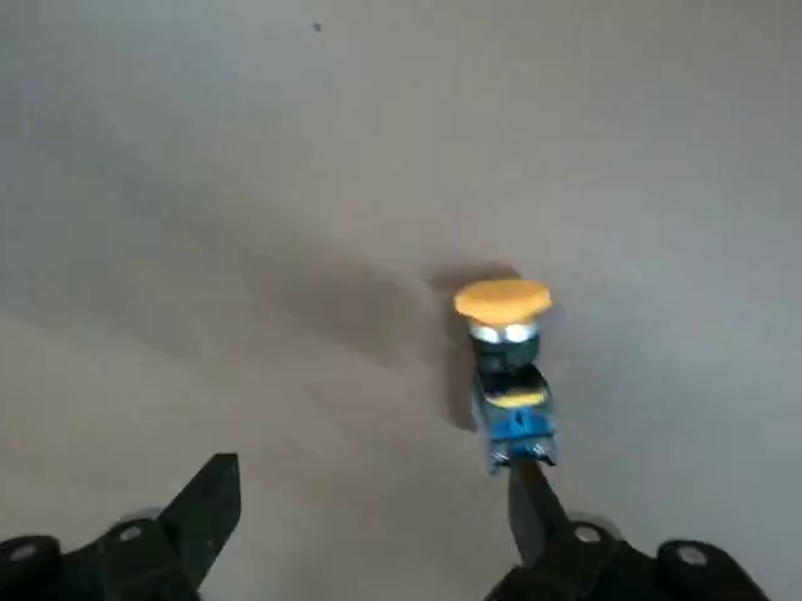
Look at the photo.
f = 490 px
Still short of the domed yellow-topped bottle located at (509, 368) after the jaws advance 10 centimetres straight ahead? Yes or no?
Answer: No.
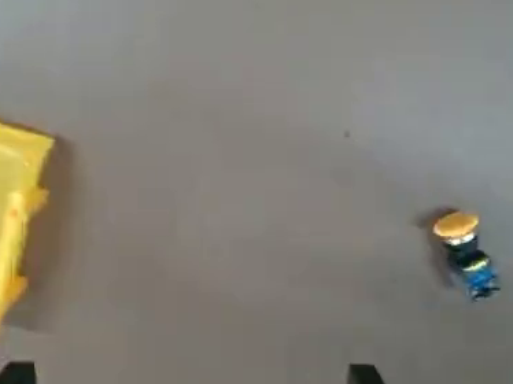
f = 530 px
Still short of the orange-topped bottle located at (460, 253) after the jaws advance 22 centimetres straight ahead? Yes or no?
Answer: Yes.
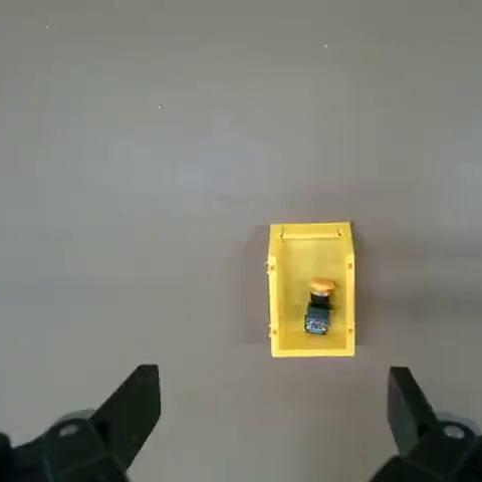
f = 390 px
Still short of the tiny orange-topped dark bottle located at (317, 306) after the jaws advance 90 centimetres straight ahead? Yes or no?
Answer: No.
